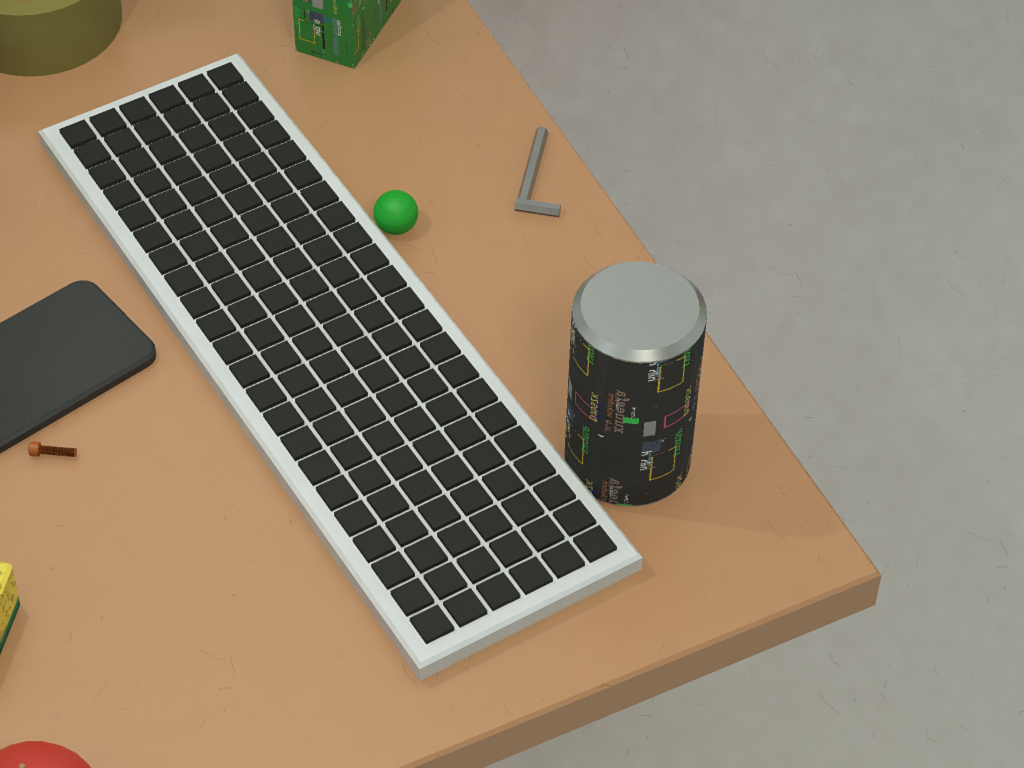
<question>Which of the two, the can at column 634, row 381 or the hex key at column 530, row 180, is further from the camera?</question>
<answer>hex key</answer>
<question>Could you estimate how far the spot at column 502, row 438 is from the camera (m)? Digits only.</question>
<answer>1.33</answer>
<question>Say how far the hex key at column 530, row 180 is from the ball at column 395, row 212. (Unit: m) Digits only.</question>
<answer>0.09</answer>
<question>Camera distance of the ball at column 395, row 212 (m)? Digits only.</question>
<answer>1.43</answer>
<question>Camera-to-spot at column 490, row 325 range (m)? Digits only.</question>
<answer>1.40</answer>
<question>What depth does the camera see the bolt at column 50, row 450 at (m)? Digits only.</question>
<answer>1.33</answer>
